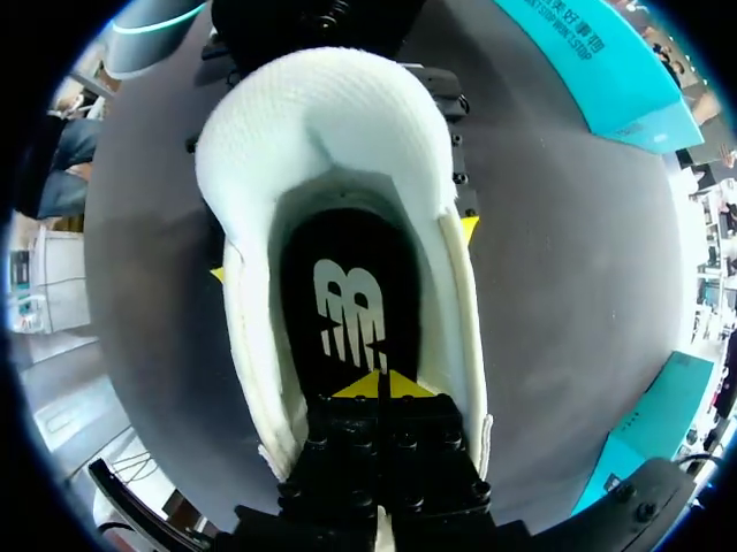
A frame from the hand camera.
est. distance the spot at pixel <504, 116> to the black insole at <347, 293> ... 18.8 cm
the black insole at <347, 293> z-depth ... 10.1 cm
distant one of the spot at pixel <374, 291>, the spot at pixel <504, 116> ... the spot at pixel <504, 116>
